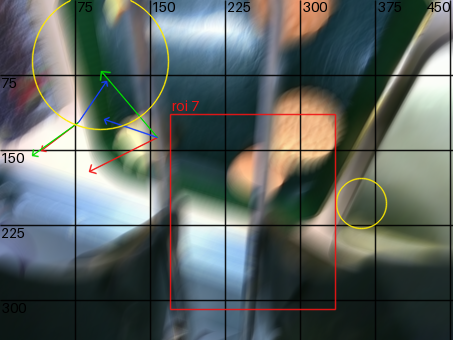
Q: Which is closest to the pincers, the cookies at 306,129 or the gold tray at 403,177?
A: The cookies, it's closer.
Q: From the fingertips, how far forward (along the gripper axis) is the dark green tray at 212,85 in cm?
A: Looks like 7.9 centimeters.
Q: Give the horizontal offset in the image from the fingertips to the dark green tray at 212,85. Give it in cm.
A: Just about 0.4 centimeters left.
